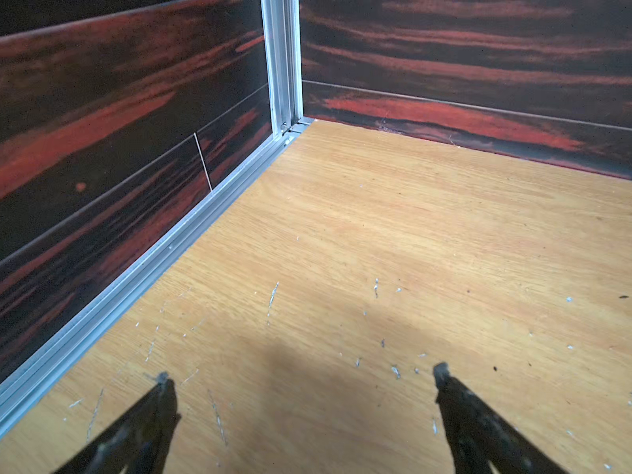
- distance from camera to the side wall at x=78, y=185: 9 inches
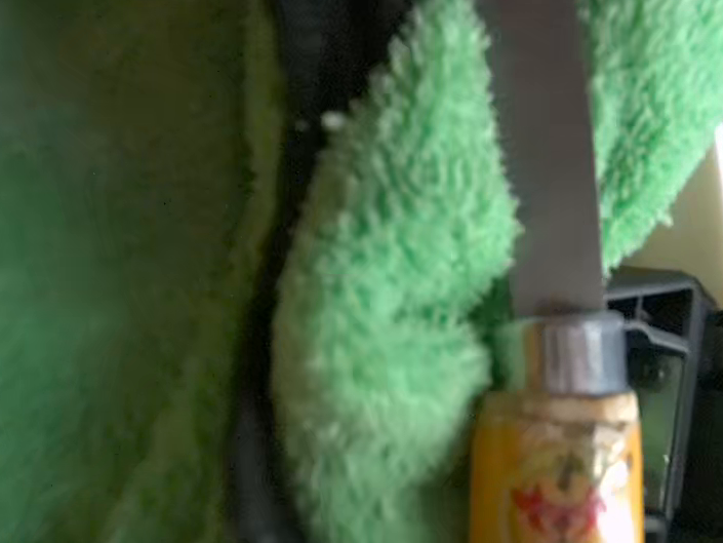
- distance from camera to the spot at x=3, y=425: 4 inches
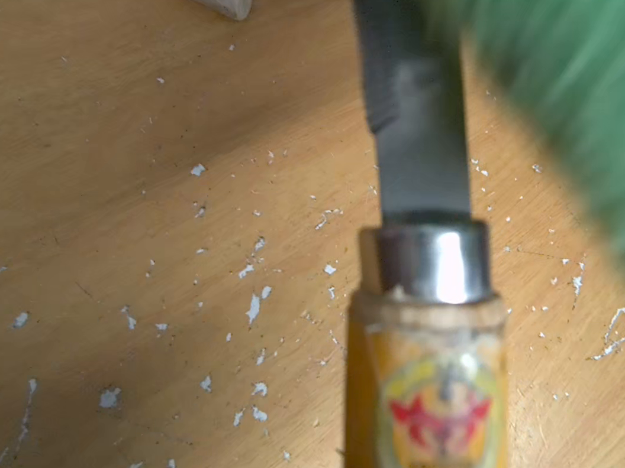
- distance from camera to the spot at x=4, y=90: 10 inches
